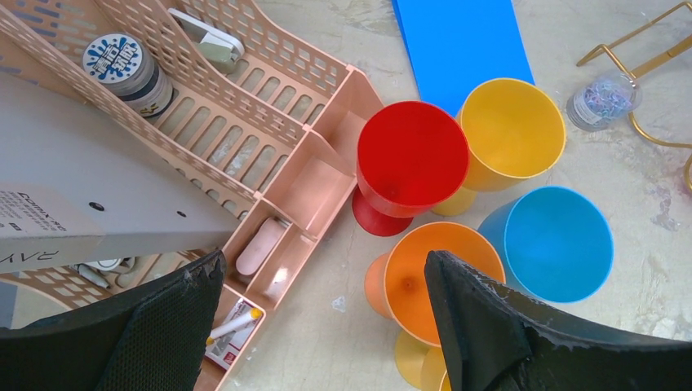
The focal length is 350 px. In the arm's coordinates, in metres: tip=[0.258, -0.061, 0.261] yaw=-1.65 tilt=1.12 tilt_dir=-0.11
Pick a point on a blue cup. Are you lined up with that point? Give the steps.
Blue cup: pixel (546, 231)
Going straight down, the gripper lands at: (328, 286)
Gap right in the picture ≈ 0.186 m
Gap up in the picture ≈ 0.042 m
Picture right, in the arm's axes = (cos(yaw), sin(yaw)) = (cos(-1.65), sin(-1.65)) = (-0.079, -0.997)
Picture up, in the arm's axes = (-sin(yaw), cos(yaw)) = (0.997, -0.079)
Move = gap right · picture right + gap up · picture up = 0.186 · (-0.079, -0.997) + 0.042 · (0.997, -0.079) = (0.027, -0.189) m
Target = tip + move = (0.258, -0.061) + (0.027, -0.189) = (0.285, -0.250) m
Distance to move = √(0.027² + (-0.189)²) = 0.191 m
Lined up (within 0.02 m)? 0.191 ≥ 0.02, so no
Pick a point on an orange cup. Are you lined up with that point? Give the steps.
Orange cup: pixel (397, 289)
Going straight down, the gripper lands at: (328, 286)
Gap right in the picture ≈ 0.065 m
Gap up in the picture ≈ -0.005 m
Picture right, in the arm's axes = (cos(yaw), sin(yaw)) = (cos(-1.65), sin(-1.65)) = (-0.079, -0.997)
Picture up, in the arm's axes = (-sin(yaw), cos(yaw)) = (0.997, -0.079)
Move = gap right · picture right + gap up · picture up = 0.065 · (-0.079, -0.997) + (-0.005) · (0.997, -0.079) = (-0.010, -0.064) m
Target = tip + move = (0.258, -0.061) + (-0.010, -0.064) = (0.248, -0.125) m
Distance to move = √((-0.010)² + (-0.064)²) = 0.065 m
Lined up (within 0.02 m)? 0.065 ≥ 0.02, so no
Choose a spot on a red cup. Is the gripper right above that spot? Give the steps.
Red cup: pixel (411, 170)
Going straight down, the gripper lands at: (328, 286)
Gap right in the picture ≈ 0.074 m
Gap up in the picture ≈ 0.100 m
Picture right, in the arm's axes = (cos(yaw), sin(yaw)) = (cos(-1.65), sin(-1.65)) = (-0.079, -0.997)
Picture up, in the arm's axes = (-sin(yaw), cos(yaw)) = (0.997, -0.079)
Move = gap right · picture right + gap up · picture up = 0.074 · (-0.079, -0.997) + 0.100 · (0.997, -0.079) = (0.094, -0.082) m
Target = tip + move = (0.258, -0.061) + (0.094, -0.082) = (0.352, -0.143) m
Distance to move = √(0.094² + (-0.082)²) = 0.125 m
Lined up (within 0.02 m)? 0.125 ≥ 0.02, so no
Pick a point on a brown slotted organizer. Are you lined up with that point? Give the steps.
Brown slotted organizer: pixel (255, 132)
Going straight down, the gripper lands at: (328, 286)
Gap right in the picture ≈ -0.091 m
Gap up in the picture ≈ 0.178 m
Picture right, in the arm's axes = (cos(yaw), sin(yaw)) = (cos(-1.65), sin(-1.65)) = (-0.079, -0.997)
Picture up, in the arm's axes = (-sin(yaw), cos(yaw)) = (0.997, -0.079)
Move = gap right · picture right + gap up · picture up = -0.091 · (-0.079, -0.997) + 0.178 · (0.997, -0.079) = (0.185, 0.077) m
Target = tip + move = (0.258, -0.061) + (0.185, 0.077) = (0.443, 0.016) m
Distance to move = √(0.185² + 0.077²) = 0.200 m
Lined up (within 0.02 m)? 0.200 ≥ 0.02, so no
